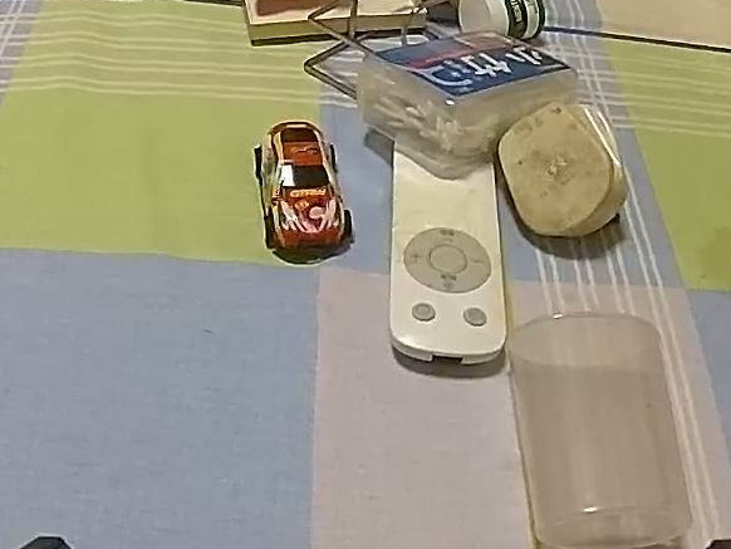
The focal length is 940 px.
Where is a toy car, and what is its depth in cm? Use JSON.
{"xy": [297, 166], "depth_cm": 35.1}
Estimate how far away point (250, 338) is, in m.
0.33
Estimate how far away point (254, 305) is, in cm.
33.4
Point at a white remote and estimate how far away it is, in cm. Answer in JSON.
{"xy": [444, 222], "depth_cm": 35.1}
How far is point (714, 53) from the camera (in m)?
0.47
